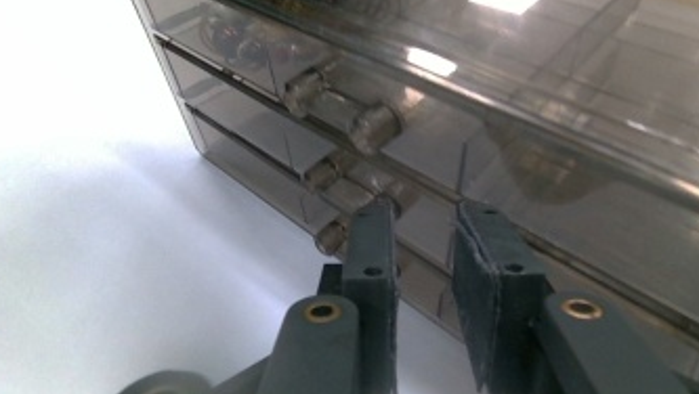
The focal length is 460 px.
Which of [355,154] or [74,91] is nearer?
[355,154]

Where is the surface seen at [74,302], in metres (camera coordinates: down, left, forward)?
(0.043, 0.112, 0.192)

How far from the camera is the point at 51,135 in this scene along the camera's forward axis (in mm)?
270

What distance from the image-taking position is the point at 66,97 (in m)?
0.29

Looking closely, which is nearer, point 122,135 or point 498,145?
point 498,145

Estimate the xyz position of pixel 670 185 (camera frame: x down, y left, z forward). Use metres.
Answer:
(-0.002, -0.048, 0.065)

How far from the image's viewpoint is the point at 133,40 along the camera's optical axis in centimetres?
33.5

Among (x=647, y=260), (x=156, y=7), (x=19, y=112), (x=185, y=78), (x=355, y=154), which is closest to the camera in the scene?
(x=647, y=260)

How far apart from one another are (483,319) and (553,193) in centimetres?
2.6

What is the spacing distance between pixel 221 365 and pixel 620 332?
14.3 centimetres

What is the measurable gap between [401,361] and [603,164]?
114 mm

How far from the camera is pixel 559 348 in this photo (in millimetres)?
60

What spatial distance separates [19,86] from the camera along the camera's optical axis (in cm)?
30.6

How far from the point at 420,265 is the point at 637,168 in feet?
0.29

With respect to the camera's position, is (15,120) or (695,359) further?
(15,120)

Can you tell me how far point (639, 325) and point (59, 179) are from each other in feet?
0.86

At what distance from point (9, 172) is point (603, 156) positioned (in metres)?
0.28

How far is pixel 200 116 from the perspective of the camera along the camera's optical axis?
0.21 metres

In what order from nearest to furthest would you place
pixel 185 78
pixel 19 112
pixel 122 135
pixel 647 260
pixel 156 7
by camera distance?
pixel 647 260 < pixel 156 7 < pixel 185 78 < pixel 122 135 < pixel 19 112

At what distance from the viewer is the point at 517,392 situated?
0.07 m

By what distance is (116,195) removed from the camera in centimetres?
23.1

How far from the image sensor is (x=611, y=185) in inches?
2.79

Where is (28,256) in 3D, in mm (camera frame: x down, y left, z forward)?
(27, 142, 211)
